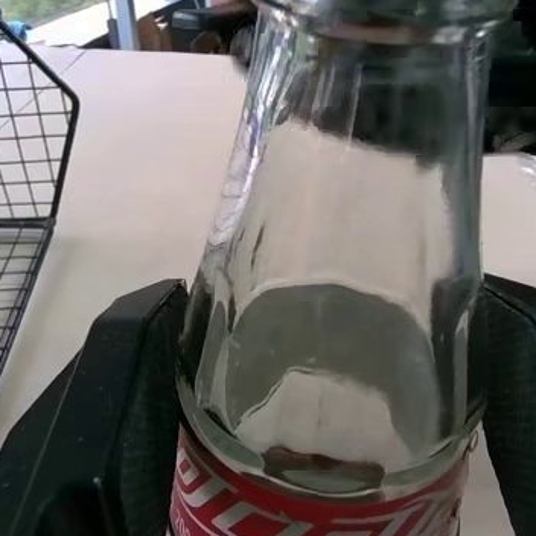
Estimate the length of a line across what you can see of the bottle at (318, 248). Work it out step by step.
True size ≈ 3.6 cm
Edge pixels: (211, 237), (480, 266)
Size in pixels = √((480 − 211)² + (266 − 237)²) = 271 px
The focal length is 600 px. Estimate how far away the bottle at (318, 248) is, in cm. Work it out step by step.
Distance from the camera = focal length × true size / size in pixels = 600 × 3.6 / 271 = 8.0 cm
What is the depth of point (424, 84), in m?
0.072
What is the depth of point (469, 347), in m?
0.080
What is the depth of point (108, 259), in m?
0.287
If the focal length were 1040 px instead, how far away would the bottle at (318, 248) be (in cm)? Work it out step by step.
Distance from the camera = focal length × true size / size in pixels = 1040 × 3.6 / 271 = 13.8 cm
